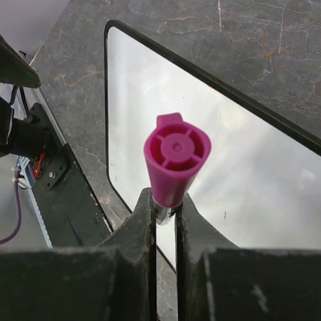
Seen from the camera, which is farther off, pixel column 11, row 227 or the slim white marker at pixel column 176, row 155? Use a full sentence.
Between pixel column 11, row 227 and the slim white marker at pixel column 176, row 155, the one lying at greater depth is pixel column 11, row 227.
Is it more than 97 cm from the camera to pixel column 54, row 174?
no
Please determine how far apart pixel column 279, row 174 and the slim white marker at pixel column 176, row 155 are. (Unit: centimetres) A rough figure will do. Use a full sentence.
The slim white marker at pixel column 176, row 155 lies at a distance from pixel column 279, row 174 of about 10 cm.
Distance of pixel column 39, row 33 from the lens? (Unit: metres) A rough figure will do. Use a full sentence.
The z-distance from the camera to pixel column 39, row 33 is 0.69 m.
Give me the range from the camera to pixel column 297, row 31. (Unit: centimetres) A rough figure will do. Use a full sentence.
The depth of pixel column 297, row 31 is 30 cm.
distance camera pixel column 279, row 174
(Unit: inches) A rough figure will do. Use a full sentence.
From the lens, pixel column 279, row 174 is about 6 in away.
